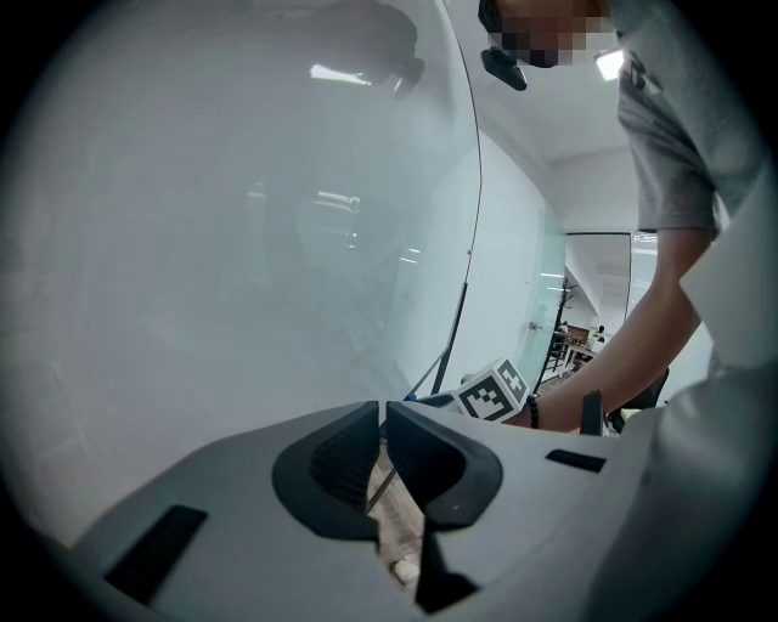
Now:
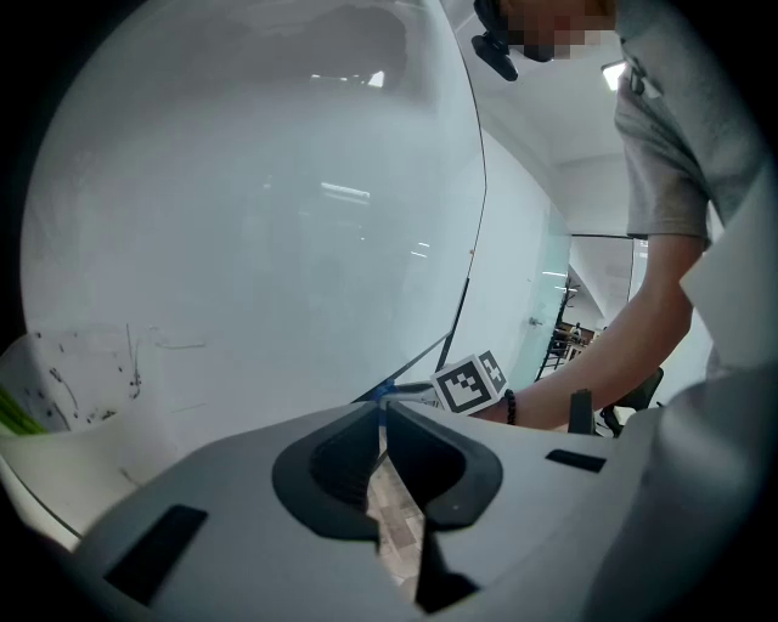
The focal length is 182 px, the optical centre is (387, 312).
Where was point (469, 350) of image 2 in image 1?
[468, 360]
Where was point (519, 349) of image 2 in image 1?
[520, 354]
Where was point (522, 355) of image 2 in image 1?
[523, 360]
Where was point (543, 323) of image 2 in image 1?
[543, 327]
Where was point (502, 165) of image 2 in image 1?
[495, 162]
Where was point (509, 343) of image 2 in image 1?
[511, 348]
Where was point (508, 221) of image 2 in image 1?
[504, 220]
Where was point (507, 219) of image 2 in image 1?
[503, 218]
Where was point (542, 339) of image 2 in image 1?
[543, 343]
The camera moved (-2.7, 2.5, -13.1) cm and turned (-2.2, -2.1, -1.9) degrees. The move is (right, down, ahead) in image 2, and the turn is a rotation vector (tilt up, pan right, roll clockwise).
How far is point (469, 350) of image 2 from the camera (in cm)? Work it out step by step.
Same point in image 1: (468, 360)
Lens distortion: small
Without the rotation = (468, 360) rotated by (2.2, 2.1, 1.9) degrees = (474, 356)
Shift in y = 356 − 350 = 6 px, too small to triangulate
Estimated depth ≈ 144.2 cm
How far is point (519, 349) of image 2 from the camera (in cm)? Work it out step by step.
Same point in image 1: (520, 354)
Lens distortion: too large to triangulate
Estimated depth ≈ 165.8 cm
